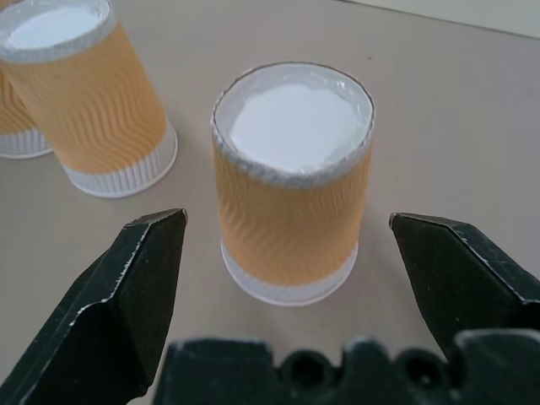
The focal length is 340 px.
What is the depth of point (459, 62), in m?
0.246
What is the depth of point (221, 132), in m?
0.104
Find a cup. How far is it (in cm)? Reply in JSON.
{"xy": [293, 122], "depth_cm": 10.8}
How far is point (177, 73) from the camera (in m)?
0.250
